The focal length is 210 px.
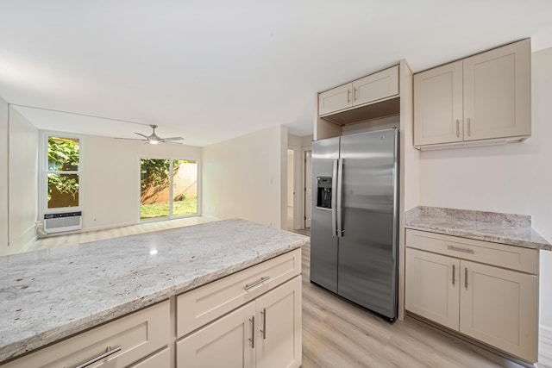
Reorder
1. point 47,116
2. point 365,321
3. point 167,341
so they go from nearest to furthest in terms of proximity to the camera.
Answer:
1. point 167,341
2. point 365,321
3. point 47,116

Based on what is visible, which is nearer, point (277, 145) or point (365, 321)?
point (365, 321)

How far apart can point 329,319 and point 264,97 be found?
9.29ft

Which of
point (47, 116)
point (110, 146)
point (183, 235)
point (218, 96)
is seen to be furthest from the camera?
point (110, 146)

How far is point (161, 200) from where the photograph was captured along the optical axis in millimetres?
6613

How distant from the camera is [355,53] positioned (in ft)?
6.18

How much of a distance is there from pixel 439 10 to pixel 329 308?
8.74ft

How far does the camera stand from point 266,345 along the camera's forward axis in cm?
118

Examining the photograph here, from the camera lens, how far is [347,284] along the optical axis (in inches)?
86.7

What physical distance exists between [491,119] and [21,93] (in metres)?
5.49

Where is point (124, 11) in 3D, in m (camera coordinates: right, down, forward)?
(-1.07, -1.22, 1.45)

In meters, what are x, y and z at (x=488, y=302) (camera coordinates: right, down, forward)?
(1.64, 0.92, 1.58)

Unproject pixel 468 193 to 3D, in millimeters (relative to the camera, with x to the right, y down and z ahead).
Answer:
(1973, 97, 2100)

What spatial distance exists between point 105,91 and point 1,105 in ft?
5.79

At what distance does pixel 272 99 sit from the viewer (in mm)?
3023

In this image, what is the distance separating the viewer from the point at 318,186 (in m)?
2.50

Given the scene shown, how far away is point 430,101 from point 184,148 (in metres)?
6.89

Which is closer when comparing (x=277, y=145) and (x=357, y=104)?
(x=357, y=104)

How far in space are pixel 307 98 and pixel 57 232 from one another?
6.60 meters

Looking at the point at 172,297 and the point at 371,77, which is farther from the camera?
the point at 371,77

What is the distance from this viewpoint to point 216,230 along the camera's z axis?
1584mm

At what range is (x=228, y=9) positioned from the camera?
142 centimetres

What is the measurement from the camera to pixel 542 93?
179cm
